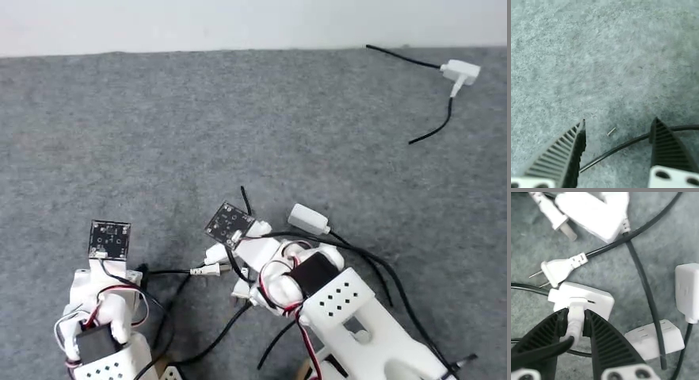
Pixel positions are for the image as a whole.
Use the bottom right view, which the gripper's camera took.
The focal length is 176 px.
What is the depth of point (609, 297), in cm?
15.9
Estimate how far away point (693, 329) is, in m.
0.189
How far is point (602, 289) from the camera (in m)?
0.174
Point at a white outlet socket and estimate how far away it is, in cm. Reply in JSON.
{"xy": [589, 300], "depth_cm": 15.9}
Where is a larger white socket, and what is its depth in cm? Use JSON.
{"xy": [595, 209], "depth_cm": 13.2}
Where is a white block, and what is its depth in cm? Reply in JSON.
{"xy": [693, 290], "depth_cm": 15.4}
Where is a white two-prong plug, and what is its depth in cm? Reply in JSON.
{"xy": [575, 308], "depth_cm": 13.4}
